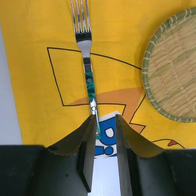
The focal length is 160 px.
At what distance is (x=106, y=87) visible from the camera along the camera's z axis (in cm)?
25.6

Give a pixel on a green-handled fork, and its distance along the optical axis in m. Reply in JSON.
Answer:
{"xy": [89, 77], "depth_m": 0.244}

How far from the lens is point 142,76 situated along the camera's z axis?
0.785 feet

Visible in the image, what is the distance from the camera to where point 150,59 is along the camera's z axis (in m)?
0.24

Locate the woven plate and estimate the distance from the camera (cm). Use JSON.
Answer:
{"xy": [190, 65], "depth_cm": 25.3}

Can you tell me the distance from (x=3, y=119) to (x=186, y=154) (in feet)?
0.92

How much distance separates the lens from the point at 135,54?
247 millimetres

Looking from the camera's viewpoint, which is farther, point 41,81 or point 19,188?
point 41,81

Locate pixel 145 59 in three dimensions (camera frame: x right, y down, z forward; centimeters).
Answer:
(7.0, -5.7, 23.2)

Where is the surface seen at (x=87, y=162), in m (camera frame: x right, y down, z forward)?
(-0.005, 0.033, 0.082)

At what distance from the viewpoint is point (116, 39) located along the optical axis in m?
0.24

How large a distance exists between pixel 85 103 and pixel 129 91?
0.243 ft

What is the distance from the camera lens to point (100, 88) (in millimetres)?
256

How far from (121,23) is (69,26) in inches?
3.00

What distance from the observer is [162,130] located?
0.933 feet

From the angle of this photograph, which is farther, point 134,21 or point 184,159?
point 134,21

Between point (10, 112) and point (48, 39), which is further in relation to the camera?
point (10, 112)

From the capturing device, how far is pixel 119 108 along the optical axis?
26.7 centimetres
